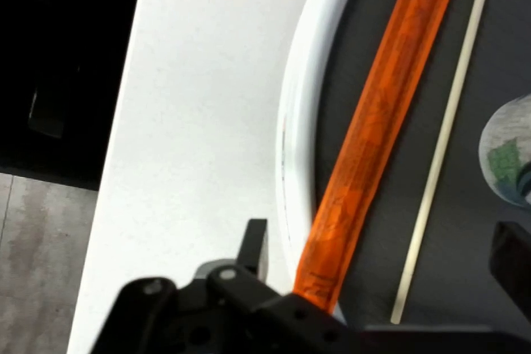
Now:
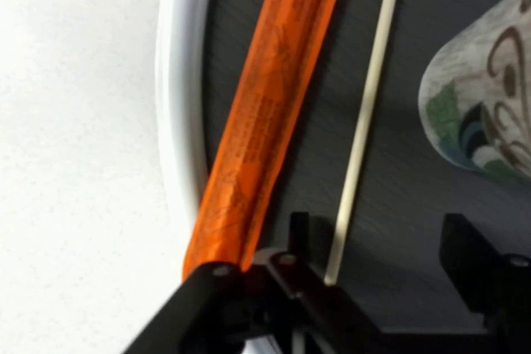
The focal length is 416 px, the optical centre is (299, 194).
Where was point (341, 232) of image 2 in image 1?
[413, 252]
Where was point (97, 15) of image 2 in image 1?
[233, 69]
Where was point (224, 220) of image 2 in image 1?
[333, 233]
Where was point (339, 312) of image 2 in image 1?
on the gripper
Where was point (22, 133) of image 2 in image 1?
[169, 157]
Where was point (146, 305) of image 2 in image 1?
hidden
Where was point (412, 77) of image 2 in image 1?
[475, 130]
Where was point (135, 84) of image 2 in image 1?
[256, 123]
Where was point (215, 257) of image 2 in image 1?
[324, 263]
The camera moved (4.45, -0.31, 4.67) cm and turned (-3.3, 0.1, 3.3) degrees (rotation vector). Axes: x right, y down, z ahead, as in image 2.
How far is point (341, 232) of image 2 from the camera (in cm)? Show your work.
Match in image 1: (413, 252)
Lens distortion: small
Without the rotation = (413, 252) rotated by (3.3, -0.1, -3.3) degrees = (414, 221)
Shift in x = 414 - 341 = 73 px
Pixels from centre = 414 - 299 = 115 px
Depth = (focal length * move right - pixels from centre * move ahead) / shift = (416 * 4.45 - 115 * 4.67) / 73 = (1851.2 - 537.05) / 73 = 1314.15 / 73 = 18.0 cm
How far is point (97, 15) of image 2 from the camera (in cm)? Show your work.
Match in image 1: (233, 69)
Lens distortion: small
Without the rotation = (233, 69) rotated by (3.3, -0.1, -3.3) degrees = (223, 47)
Shift in x = 223 - 97 = 126 px
Pixels from centre = 223 - 299 = -76 px
Depth = (focal length * move right - pixels from centre * move ahead) / shift = (416 * 4.45 - (-76) * 4.67) / 126 = (1851.2 - (-354.92)) / 126 = 2206.12 / 126 = 17.5 cm
